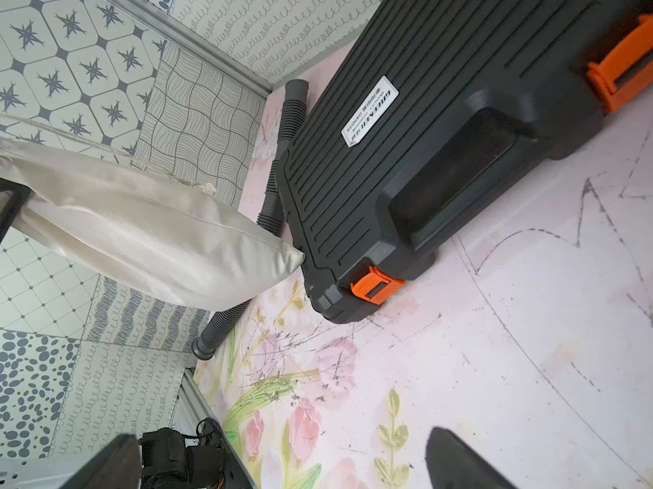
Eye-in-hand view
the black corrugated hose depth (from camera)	570 mm
